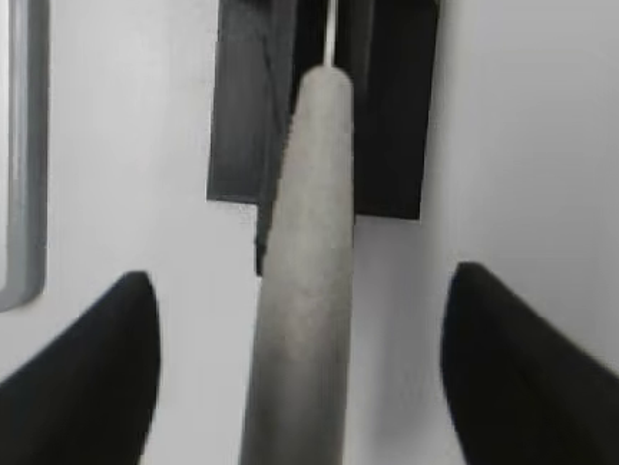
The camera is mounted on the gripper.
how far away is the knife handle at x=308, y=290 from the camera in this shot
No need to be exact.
Roughly 0.12 m.
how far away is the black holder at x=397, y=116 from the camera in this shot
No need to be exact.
Roughly 0.26 m.
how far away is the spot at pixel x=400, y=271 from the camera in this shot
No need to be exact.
Roughly 0.28 m.
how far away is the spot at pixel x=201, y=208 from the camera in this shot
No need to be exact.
Roughly 0.27 m.
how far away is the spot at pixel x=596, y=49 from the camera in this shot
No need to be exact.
Roughly 0.26 m.
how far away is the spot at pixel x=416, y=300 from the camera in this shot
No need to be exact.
Roughly 0.28 m.
